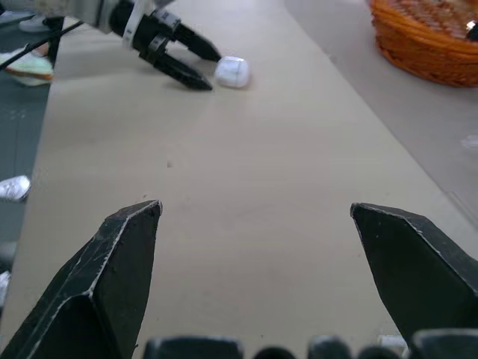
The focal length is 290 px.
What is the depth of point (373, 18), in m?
0.444
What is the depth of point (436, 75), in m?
0.414
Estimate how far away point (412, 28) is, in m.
0.381
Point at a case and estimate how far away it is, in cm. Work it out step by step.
Pixel: (233, 71)
Edges: (215, 69), (250, 75)
Size in the image = √((250 - 215)² + (75 - 69)²) = 36 px
Physical size ≈ 4.4 cm
Distance = focal length · physical size / size in the image = 290 · 4.4 / 36 = 35.4 cm
